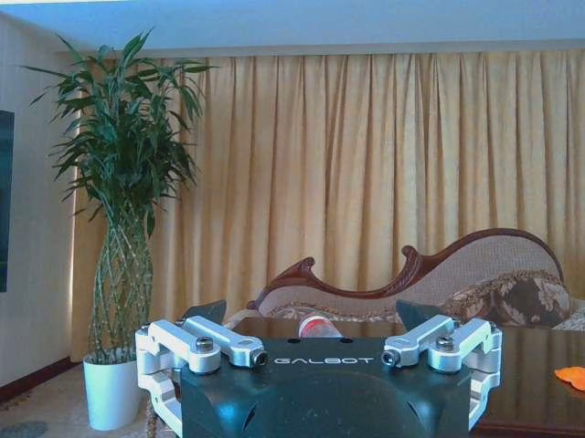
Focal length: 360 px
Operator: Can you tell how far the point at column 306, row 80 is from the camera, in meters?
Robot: 2.643 m
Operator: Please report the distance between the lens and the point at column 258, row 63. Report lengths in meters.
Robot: 2.676 m
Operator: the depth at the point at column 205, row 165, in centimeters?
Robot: 266.3 cm
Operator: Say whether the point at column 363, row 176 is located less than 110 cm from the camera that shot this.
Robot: nope
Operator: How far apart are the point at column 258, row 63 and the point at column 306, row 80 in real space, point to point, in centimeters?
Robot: 39.0 cm
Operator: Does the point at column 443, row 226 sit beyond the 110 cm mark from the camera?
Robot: yep
